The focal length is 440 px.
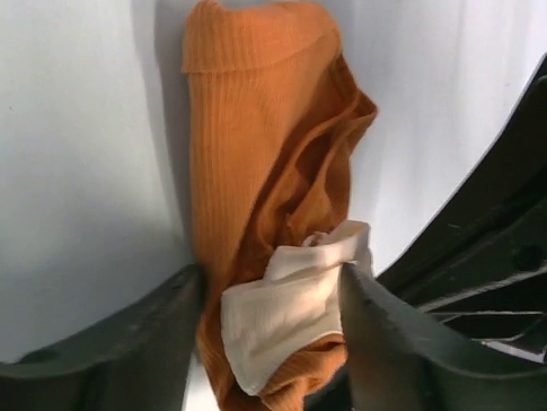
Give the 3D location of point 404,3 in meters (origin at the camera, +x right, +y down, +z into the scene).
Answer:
(0.070, -0.108, 0.238)

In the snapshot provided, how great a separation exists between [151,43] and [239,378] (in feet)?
0.347

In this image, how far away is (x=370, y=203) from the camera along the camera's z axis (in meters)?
0.251

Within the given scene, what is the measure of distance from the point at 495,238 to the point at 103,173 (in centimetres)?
12.6

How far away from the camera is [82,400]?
6.5 cm

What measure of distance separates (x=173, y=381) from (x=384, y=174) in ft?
0.586

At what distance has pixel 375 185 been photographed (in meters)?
0.253

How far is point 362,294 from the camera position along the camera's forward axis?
0.119 meters

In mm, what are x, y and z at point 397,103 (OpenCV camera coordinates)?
(71, -59, 256)

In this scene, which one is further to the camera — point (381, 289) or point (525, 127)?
point (525, 127)

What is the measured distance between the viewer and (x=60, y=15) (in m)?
0.101

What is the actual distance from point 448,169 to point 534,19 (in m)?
0.268

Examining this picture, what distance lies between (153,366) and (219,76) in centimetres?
7.6

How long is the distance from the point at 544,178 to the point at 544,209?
1.0 centimetres

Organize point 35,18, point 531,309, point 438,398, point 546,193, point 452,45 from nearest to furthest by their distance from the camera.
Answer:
point 438,398 < point 35,18 < point 546,193 < point 531,309 < point 452,45

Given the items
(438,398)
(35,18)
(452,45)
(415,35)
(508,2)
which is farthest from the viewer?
(508,2)

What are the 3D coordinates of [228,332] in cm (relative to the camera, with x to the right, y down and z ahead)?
(-1.5, 4.1, 14.2)

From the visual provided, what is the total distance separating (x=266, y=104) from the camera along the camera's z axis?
135 mm

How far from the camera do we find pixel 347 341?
0.141 meters

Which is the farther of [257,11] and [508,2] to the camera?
[508,2]

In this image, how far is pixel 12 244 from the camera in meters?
0.102

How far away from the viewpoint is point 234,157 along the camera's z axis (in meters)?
0.133

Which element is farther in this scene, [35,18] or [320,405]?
[320,405]
